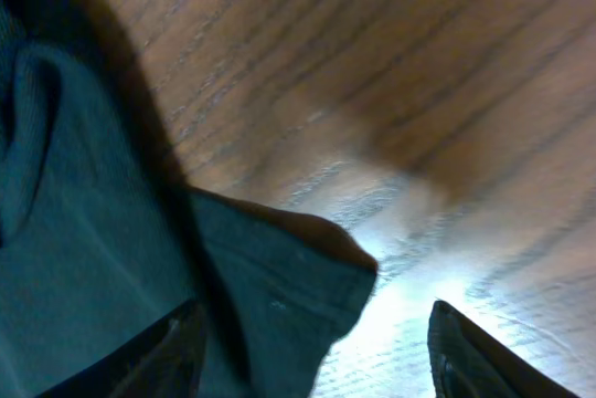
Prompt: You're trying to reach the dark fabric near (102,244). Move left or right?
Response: left

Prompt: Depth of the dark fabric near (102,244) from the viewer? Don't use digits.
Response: five inches

